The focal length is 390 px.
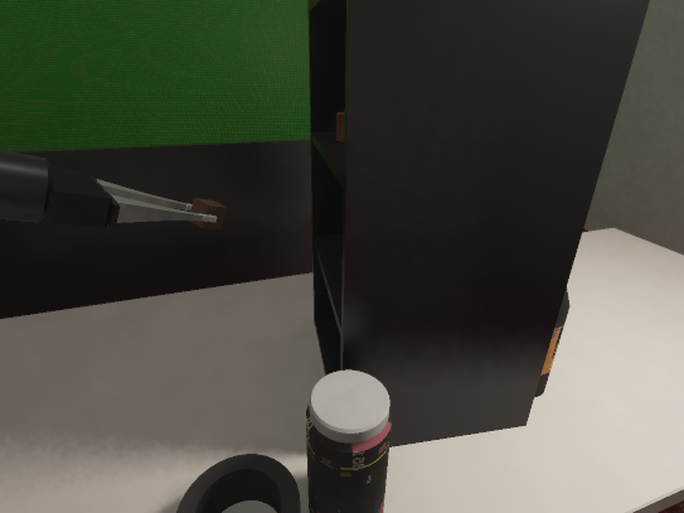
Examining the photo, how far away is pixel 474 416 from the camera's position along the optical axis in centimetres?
47.4

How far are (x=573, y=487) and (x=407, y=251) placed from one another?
32.5 cm

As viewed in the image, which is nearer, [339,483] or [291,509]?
[339,483]

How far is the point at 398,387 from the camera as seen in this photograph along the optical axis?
42.9 centimetres

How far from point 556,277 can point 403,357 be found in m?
0.18

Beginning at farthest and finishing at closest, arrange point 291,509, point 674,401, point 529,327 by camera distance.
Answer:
point 674,401 > point 529,327 > point 291,509

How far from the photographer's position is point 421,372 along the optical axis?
426 mm

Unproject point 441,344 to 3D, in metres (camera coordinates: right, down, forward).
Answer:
(0.104, 0.092, 0.413)

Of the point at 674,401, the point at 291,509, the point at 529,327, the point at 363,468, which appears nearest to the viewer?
the point at 363,468

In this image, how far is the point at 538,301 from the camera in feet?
1.35

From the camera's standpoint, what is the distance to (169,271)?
931 mm

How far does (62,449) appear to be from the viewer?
0.46 metres

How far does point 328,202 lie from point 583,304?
54.0 centimetres

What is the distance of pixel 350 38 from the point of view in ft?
0.89

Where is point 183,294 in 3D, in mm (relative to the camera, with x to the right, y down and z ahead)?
(-309, 73, 764)

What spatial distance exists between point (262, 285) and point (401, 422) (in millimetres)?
433

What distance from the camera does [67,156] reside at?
0.77 m

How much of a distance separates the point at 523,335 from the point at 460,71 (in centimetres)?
28.6

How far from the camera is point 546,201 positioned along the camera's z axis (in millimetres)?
359

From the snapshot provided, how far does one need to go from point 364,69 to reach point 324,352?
42.8 centimetres

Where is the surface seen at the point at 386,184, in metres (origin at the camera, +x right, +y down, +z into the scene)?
(0.037, -0.060, 0.323)

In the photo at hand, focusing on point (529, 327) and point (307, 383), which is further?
point (307, 383)
